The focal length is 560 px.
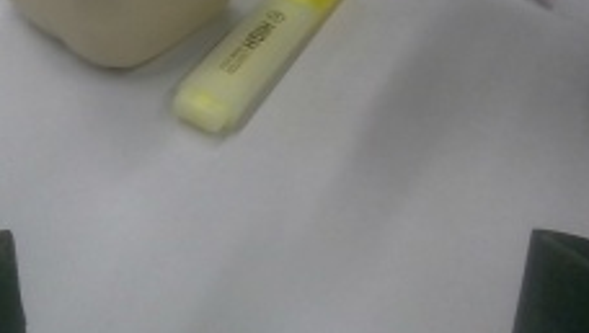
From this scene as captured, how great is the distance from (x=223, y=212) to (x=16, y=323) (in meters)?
0.113

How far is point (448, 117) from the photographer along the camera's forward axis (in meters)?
0.246

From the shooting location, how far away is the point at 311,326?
17.5 centimetres

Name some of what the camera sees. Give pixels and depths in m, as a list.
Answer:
- highlighter [259, 40]: 0.232 m

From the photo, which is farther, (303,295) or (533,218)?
(533,218)

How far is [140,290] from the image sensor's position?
0.560 feet

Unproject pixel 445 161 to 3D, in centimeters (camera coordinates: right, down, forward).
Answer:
(5.8, -0.1, 23.0)

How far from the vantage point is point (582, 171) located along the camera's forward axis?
24.1cm

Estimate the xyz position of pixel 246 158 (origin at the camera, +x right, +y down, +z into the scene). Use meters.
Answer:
(-0.018, -0.003, 0.212)

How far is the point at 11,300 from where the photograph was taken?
0.270ft

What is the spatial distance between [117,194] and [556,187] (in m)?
0.168

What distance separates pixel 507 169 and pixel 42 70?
189 mm

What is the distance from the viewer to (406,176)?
22.2 cm

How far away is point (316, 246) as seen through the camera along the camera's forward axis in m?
0.194

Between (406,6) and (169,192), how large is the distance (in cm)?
15.9

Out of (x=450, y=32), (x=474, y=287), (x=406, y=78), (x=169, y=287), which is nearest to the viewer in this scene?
(x=169, y=287)

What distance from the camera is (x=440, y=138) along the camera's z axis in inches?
9.34

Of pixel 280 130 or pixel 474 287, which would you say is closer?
pixel 474 287
